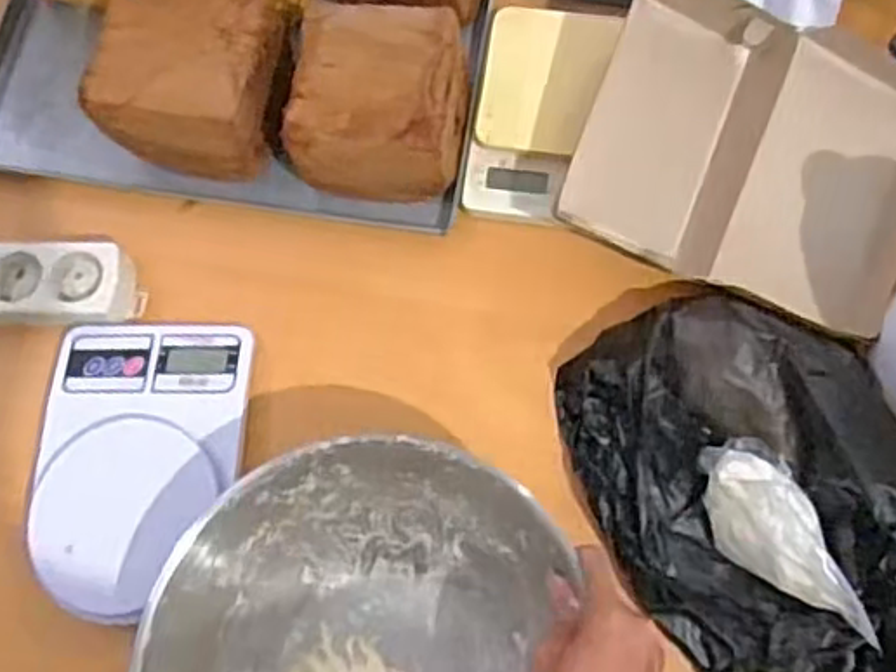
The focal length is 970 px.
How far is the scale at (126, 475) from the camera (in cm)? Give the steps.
Edge pixels: (160, 325), (110, 625)
Actual size ≈ 21.0 cm
Apparent size = √((160 - 110)² + (625 - 325)²) = 304 px
Distance = focal length × actual size / apparent size = 970 × 21.0 / 304 = 67.0 cm
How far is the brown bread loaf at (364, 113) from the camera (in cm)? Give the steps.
Edge pixels: (373, 4), (373, 201)
Actual size ≈ 14.0 cm
Apparent size = 201 - 4 = 197 px
Distance = focal length × actual size / apparent size = 970 × 14.0 / 197 = 68.9 cm
